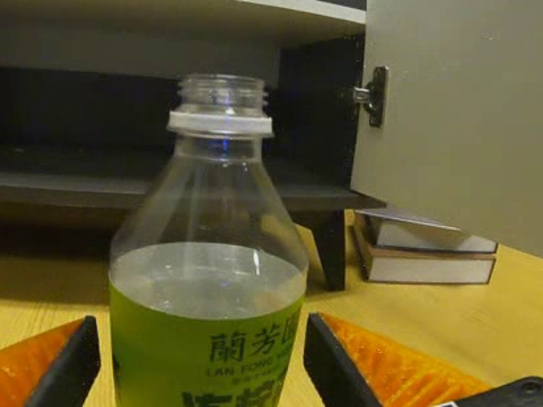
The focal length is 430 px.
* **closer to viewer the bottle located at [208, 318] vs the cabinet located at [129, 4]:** bottle
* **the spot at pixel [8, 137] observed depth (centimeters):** 49.6
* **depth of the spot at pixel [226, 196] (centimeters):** 12.0
